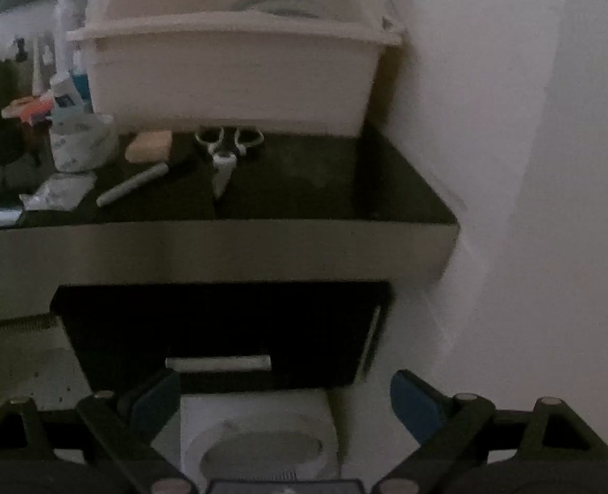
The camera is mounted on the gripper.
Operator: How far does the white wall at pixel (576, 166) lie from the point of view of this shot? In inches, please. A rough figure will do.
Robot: 8 inches
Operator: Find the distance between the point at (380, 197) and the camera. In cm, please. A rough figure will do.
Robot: 37 centimetres
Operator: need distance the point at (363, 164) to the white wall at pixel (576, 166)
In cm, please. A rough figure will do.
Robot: 25 centimetres
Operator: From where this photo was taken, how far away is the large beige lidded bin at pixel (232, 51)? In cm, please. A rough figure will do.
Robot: 40 centimetres
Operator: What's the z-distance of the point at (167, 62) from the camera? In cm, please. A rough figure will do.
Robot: 39 centimetres
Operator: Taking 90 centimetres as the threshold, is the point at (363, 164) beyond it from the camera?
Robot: No
